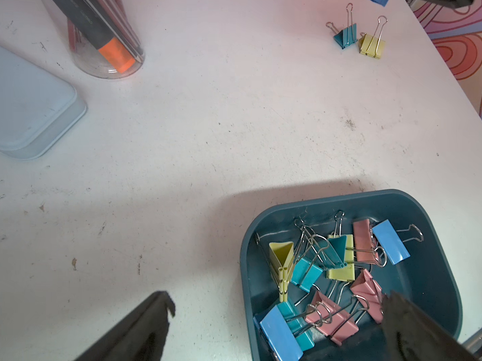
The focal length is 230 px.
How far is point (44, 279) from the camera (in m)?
0.207
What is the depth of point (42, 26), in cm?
29.2
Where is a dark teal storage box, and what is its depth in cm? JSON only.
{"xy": [420, 277], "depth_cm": 29.8}
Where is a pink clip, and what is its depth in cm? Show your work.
Location: (341, 328)
Opposite edges: (321, 332), (340, 306)
Size in pixels = √((340 - 321)² + (332 - 306)²) = 32 px
True size ≈ 3.5 cm
Depth = focal length × true size / size in pixels = 230 × 3.5 / 32 = 25.2 cm
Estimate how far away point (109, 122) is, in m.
0.275
